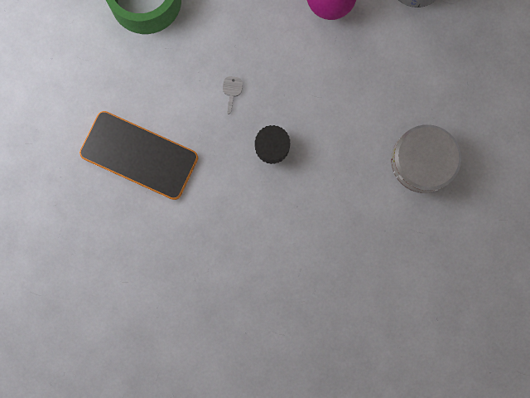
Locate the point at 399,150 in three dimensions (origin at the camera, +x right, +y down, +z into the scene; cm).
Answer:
(17.1, -6.1, 90.8)

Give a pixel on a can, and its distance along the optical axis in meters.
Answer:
[426, 158], 0.906 meters

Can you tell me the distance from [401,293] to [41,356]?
0.464m

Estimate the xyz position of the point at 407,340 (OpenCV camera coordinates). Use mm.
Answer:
(181, 180, 913)

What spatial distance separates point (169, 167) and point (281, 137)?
0.151 metres

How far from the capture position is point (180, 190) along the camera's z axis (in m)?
0.926

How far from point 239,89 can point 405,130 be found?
0.226 meters

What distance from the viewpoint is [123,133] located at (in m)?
0.935

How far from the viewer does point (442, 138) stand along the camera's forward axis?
0.910 metres

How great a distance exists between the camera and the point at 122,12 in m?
0.914

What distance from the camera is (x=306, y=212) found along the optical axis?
0.932 metres

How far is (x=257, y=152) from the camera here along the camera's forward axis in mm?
913

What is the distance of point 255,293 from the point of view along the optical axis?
919mm

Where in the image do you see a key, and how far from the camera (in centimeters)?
(232, 89), 94.8 centimeters

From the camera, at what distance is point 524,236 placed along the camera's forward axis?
0.930 metres

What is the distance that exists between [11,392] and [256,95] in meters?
0.492
